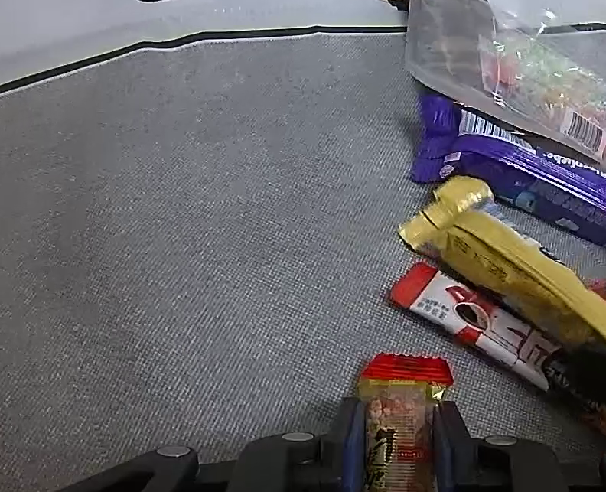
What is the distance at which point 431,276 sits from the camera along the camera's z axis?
19.3cm

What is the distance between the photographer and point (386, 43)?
27.1 centimetres

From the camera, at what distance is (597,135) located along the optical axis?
9.48 inches

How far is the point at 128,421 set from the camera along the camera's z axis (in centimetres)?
15.4

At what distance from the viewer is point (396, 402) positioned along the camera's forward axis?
0.15m

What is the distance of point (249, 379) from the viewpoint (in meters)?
0.17

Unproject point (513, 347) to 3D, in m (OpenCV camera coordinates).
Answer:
(0.069, 0.033, 0.176)

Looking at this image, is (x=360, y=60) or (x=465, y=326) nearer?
(x=465, y=326)

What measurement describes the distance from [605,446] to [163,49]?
241 millimetres

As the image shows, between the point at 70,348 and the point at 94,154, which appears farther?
the point at 94,154

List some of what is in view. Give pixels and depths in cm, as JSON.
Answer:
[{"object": "small red-ended bar", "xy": [402, 477], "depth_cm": 13.5}]

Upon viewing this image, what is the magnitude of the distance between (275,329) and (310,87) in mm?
116

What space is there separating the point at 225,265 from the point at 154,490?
111 mm

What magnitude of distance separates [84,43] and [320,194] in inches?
5.30

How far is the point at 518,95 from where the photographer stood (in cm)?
23.9

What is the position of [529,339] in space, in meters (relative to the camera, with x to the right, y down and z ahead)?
(0.075, 0.031, 0.178)

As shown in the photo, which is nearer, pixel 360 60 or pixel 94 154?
pixel 94 154

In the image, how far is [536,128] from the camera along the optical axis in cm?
22.6
